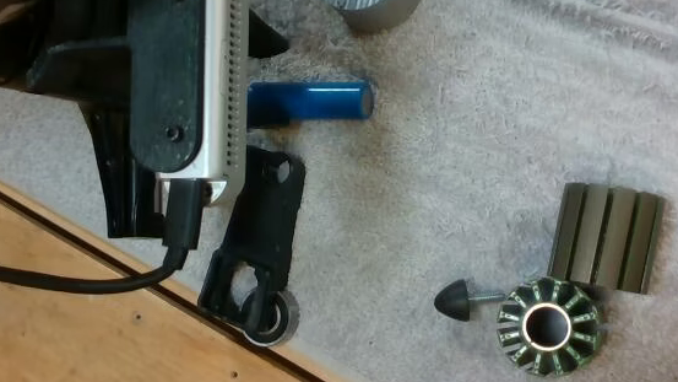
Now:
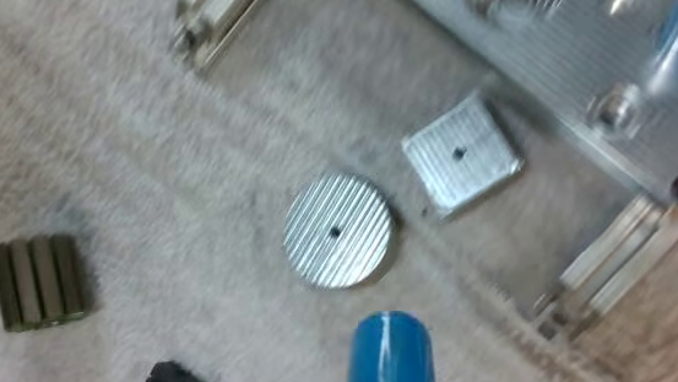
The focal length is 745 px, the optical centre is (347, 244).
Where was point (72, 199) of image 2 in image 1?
hidden
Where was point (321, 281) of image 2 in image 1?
[357, 5]
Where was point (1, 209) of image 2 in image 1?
hidden
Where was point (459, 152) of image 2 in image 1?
out of view
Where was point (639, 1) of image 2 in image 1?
out of view
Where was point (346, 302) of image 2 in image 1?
[390, 39]
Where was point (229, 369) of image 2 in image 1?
[299, 136]
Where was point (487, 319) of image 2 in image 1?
[524, 4]
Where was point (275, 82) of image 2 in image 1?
out of view
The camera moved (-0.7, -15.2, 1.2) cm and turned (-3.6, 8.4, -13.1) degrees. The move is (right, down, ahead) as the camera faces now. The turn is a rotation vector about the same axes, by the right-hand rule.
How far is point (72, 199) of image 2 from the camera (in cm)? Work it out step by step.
Same point in image 1: hidden, so can't triangulate
Depth by eye ≈ 39.4 cm
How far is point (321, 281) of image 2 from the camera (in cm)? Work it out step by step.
Same point in image 1: (357, 5)
Lens distortion: small
Without the rotation = (357, 5) rotated by (3.6, -8.4, 13.1) degrees = (308, -52)
Disparity in y = -52 − 281 = -333 px
Pixels from centre = -52 − 244 = -296 px
Depth = (focal length × move down − pixels from centre × move ahead) ÷ disparity = (745 × (-15.2) − (-296) × 1.2) ÷ (-333) = (-11324 − (-355.2)) ÷ (-333) = -10968.8 ÷ (-333) = 32.9 cm
